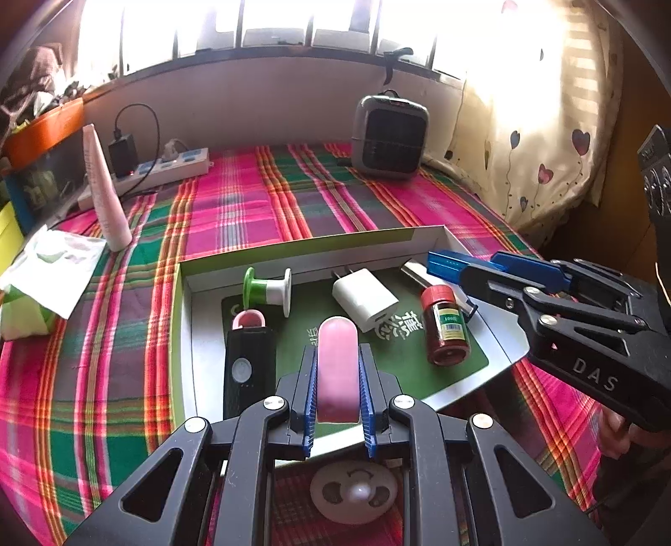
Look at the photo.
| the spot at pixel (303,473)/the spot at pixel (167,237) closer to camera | the spot at pixel (303,473) |
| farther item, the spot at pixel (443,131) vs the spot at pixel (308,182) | the spot at pixel (443,131) |
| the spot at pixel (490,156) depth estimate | 45.1 centimetres |
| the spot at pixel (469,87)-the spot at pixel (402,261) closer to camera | the spot at pixel (402,261) |
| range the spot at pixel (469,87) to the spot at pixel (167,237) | 65.6 centimetres |
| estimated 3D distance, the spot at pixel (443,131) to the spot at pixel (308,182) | 41.4 centimetres |
